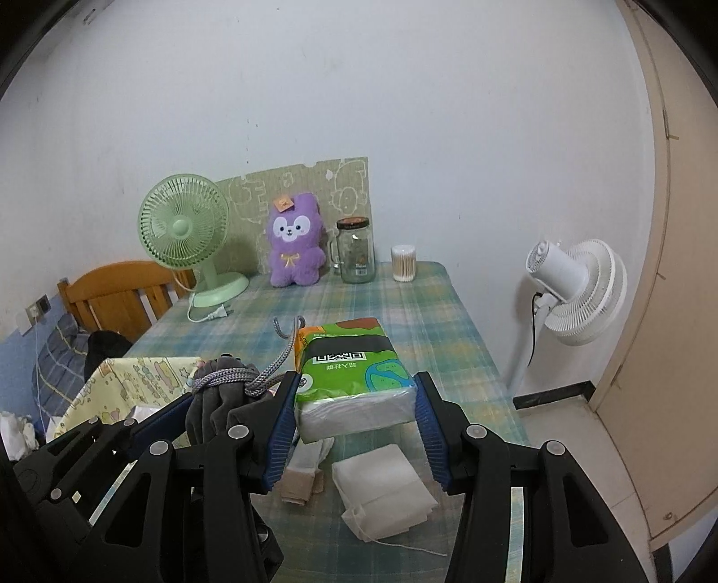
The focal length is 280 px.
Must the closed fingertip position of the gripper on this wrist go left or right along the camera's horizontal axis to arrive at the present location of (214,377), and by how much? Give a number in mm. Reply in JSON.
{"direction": "left", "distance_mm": 75}

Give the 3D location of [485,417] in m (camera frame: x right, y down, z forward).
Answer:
(0.151, 0.127, 0.281)

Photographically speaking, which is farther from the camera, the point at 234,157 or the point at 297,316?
the point at 234,157

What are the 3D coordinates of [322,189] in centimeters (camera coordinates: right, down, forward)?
(-8.6, -29.6, 63.6)

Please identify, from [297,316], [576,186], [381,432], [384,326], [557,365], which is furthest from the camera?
[557,365]

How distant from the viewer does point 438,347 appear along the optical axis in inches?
15.94

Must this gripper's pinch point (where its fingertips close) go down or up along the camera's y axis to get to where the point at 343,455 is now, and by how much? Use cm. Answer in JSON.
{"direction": "down", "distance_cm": 11.9}

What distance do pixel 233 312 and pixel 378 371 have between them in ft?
1.750

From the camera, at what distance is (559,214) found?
61.9 cm

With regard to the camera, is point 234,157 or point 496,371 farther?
point 234,157

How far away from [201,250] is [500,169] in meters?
0.750

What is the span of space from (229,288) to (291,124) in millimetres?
437

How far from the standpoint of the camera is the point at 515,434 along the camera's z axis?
252 mm

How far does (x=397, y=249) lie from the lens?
0.599m

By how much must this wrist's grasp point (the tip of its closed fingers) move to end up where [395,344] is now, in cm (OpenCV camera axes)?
(5.8, 1.9, 29.3)

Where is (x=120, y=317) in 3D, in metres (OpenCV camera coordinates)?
(-0.966, 0.037, 0.818)

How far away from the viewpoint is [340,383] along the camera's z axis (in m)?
0.108

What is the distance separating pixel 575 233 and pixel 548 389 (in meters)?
0.710

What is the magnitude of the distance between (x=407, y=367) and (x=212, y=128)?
736 mm

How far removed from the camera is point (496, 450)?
6.6cm

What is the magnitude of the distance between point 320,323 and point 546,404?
118.8 centimetres

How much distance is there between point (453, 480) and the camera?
0.063 meters

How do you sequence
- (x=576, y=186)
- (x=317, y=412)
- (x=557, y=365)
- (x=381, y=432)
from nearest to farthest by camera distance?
1. (x=317, y=412)
2. (x=381, y=432)
3. (x=576, y=186)
4. (x=557, y=365)

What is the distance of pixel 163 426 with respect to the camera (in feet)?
0.349

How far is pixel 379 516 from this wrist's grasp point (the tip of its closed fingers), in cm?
14.2

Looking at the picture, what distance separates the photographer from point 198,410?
0.382 ft

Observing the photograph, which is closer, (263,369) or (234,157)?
(263,369)
